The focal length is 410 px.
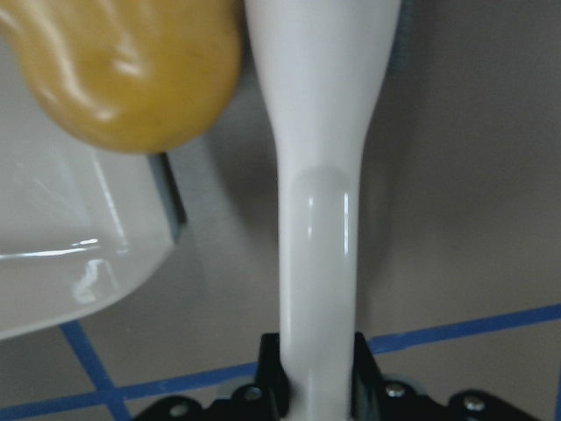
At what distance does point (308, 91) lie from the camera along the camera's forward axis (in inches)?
3.95

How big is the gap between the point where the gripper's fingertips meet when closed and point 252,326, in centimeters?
4.0

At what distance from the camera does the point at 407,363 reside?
20.6cm

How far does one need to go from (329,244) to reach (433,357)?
13.0 centimetres

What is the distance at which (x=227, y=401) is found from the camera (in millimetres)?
111

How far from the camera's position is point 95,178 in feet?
0.511

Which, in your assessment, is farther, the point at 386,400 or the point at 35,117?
the point at 35,117

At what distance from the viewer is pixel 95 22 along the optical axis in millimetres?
100

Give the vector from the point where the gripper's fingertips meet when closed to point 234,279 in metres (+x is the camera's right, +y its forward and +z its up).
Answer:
(-0.033, 0.018, 0.028)

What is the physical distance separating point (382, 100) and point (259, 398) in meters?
0.107

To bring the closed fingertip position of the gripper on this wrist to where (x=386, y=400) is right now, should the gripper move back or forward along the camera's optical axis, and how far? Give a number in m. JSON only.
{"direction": "back", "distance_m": 0.052}

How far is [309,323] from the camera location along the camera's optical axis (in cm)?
11.9

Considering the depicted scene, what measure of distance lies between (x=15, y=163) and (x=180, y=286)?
8.0 cm

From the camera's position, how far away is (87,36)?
0.334 ft

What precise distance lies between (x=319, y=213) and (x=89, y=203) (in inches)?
3.93

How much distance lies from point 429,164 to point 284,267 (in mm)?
79

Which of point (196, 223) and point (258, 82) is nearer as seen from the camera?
point (258, 82)

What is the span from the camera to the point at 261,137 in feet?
0.498

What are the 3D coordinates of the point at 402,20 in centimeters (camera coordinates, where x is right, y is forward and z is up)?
(4.1, 13.7, 6.4)

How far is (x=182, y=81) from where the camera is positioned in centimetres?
10.8

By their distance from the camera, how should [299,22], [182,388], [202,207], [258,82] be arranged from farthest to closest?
[182,388]
[202,207]
[258,82]
[299,22]

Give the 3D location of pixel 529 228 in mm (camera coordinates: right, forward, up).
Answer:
(107, 174, -7)

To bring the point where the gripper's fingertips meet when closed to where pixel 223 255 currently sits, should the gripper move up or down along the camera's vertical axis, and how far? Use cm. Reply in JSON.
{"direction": "up", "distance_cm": 3.9}

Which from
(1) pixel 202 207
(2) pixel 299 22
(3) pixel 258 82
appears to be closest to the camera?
(2) pixel 299 22

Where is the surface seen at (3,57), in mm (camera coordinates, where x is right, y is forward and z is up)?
(-93, 135, 52)

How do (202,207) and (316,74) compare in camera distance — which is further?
(202,207)
